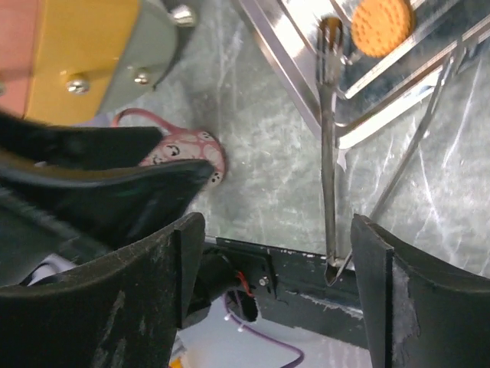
forward gap from the gripper tips along the tool axis to the orange cookie (m) = 0.19
the orange cookie left-right relation to gripper = right
